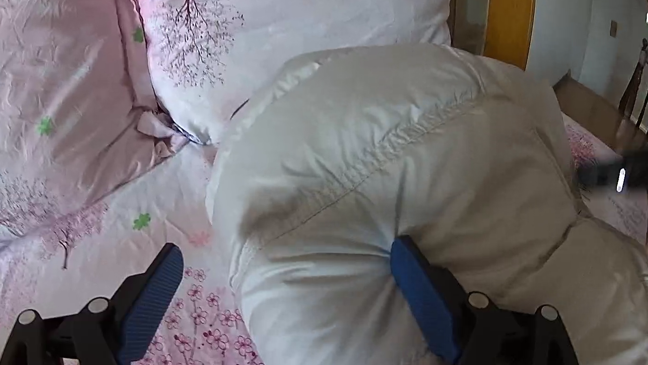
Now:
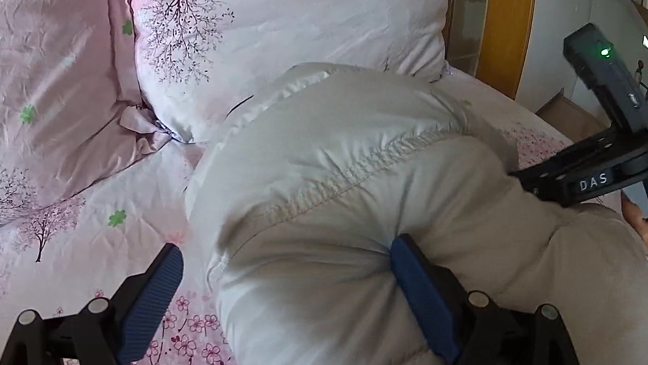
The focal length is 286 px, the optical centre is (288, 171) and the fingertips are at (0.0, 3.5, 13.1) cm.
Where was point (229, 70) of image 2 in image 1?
[241, 73]
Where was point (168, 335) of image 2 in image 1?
[200, 331]
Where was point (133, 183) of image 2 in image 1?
[154, 187]
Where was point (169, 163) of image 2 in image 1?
[189, 164]
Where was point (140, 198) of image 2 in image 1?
[162, 201]
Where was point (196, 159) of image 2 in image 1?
[215, 160]
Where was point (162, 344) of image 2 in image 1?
[195, 340]
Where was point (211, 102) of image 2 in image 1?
[225, 103]
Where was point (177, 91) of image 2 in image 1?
[192, 95]
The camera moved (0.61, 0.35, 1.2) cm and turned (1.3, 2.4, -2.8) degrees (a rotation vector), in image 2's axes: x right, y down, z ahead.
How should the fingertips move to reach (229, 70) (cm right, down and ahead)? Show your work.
Same point in image 1: (241, 73)
Lens distortion: small
Corrected for the turn = (241, 73) rotated by (-1.3, -2.4, 2.8) degrees = (234, 77)
Parallax in y = 77 - 70 = 7 px, too small to triangulate
Estimated depth ≈ 32.0 cm
Right of the camera ≈ -7.1 cm
Down from the camera ≈ -12.0 cm
From the fingertips = (right, down, depth) - fingertips = (-7.1, -12.0, 32.0) - (0.0, 3.5, 13.1) = (-7.1, -15.5, 18.9) cm
Would the fingertips close on that exact spot? no
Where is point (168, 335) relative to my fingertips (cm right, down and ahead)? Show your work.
Same point in image 1: (200, 331)
Lens distortion: too large to triangulate
Estimated depth ≈ 17.2 cm
Right of the camera ≈ -8.9 cm
Down from the camera ≈ 12.1 cm
From the fingertips = (right, down, depth) - fingertips = (-8.9, 12.1, 17.2) - (0.0, 3.5, 13.1) = (-8.9, 8.6, 4.1) cm
Would the fingertips close on that exact spot? no
